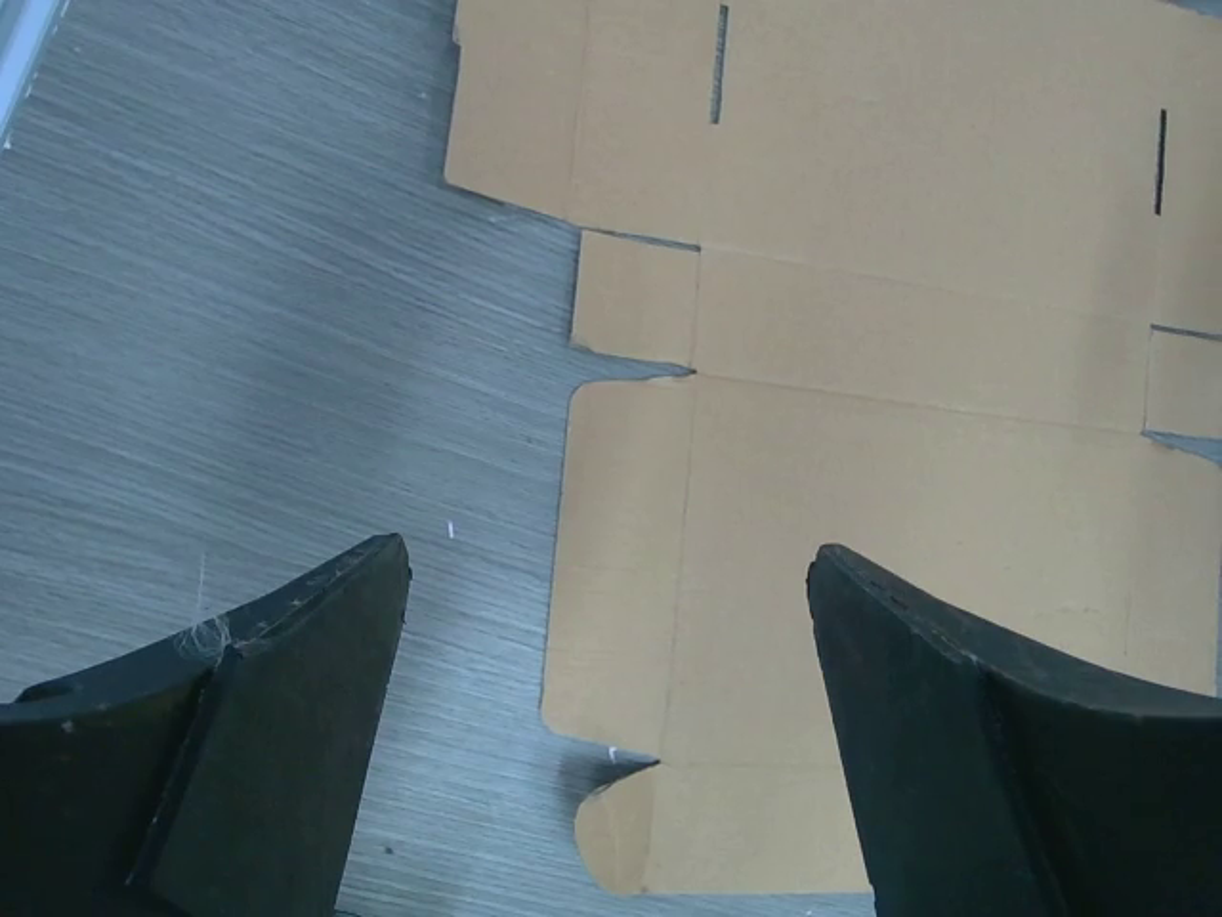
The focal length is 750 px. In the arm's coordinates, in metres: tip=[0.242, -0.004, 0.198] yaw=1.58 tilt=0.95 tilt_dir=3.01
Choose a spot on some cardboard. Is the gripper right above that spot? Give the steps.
Cardboard: at (940, 209)
Spot straight below the gripper: (520, 522)
Error right in the image ≈ 0.209 m
Error up in the image ≈ 0.161 m
Image right, in the arm's axes = (cos(yaw), sin(yaw)) = (cos(1.58), sin(1.58)) = (-0.009, 1.000)
Image up, in the arm's axes = (-sin(yaw), cos(yaw)) = (-1.000, -0.009)
Move = error right · image right + error up · image up = 0.209 · (-0.009, 1.000) + 0.161 · (-1.000, -0.009) = (-0.163, 0.208) m
New position = tip + move = (0.242, -0.004) + (-0.163, 0.208) = (0.079, 0.204) m
Length of the move = √((-0.163)² + 0.208²) = 0.264 m
Lined up (within 0.02 m)? 0.264 ≥ 0.02, so no
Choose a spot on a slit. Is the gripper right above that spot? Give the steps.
Slit: at (718, 75)
Spot straight below the gripper: (520, 522)
Error right in the image ≈ 0.090 m
Error up in the image ≈ 0.215 m
Image right, in the arm's axes = (cos(yaw), sin(yaw)) = (cos(1.58), sin(1.58)) = (-0.009, 1.000)
Image up, in the arm's axes = (-sin(yaw), cos(yaw)) = (-1.000, -0.009)
Move = error right · image right + error up · image up = 0.090 · (-0.009, 1.000) + 0.215 · (-1.000, -0.009) = (-0.216, 0.088) m
New position = tip + move = (0.242, -0.004) + (-0.216, 0.088) = (0.026, 0.084) m
Length of the move = √((-0.216)² + 0.088²) = 0.233 m
Lined up (within 0.02 m)? 0.233 ≥ 0.02, so no
